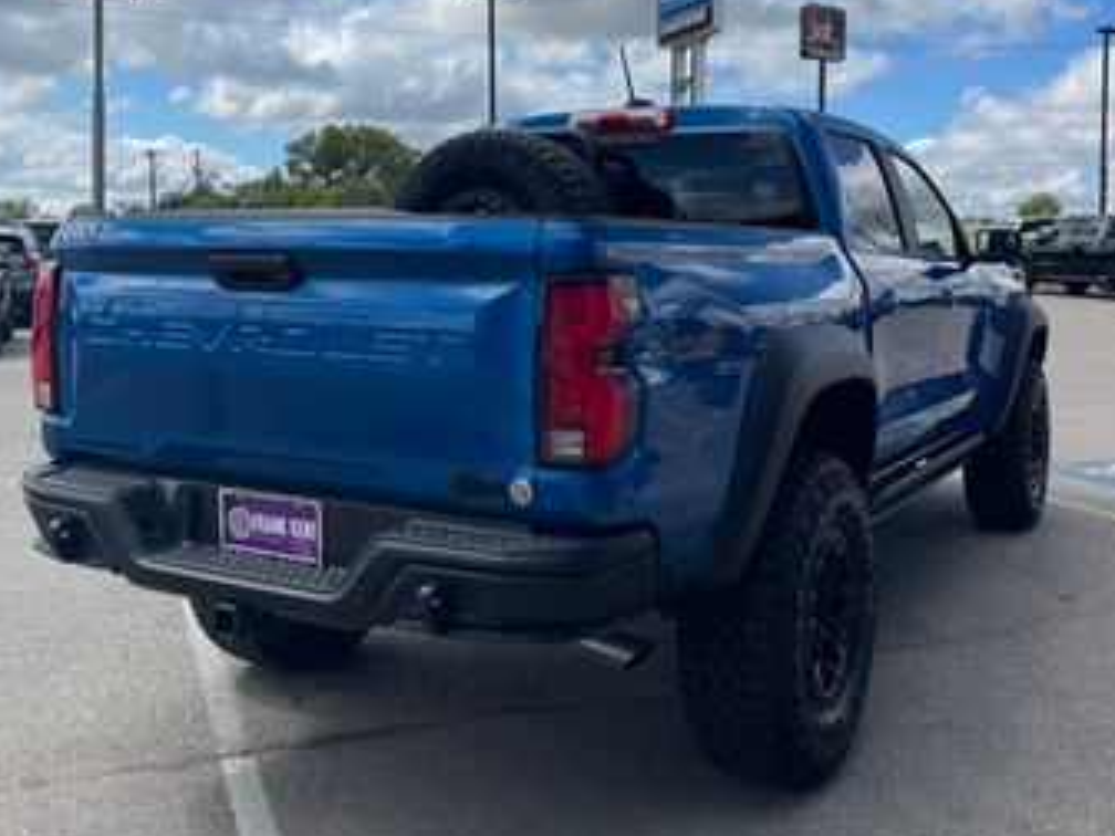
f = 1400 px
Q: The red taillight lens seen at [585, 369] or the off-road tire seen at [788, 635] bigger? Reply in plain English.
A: Of the red taillight lens seen at [585, 369] and the off-road tire seen at [788, 635], the one you would call bigger is the off-road tire.
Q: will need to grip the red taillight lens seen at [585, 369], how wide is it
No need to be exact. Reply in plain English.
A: The true width of the red taillight lens seen at [585, 369] is 0.2 m.
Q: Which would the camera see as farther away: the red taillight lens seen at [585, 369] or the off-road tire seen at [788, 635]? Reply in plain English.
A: Ranking the red taillight lens seen at [585, 369] and the off-road tire seen at [788, 635] by depth, the farther comes out as the off-road tire.
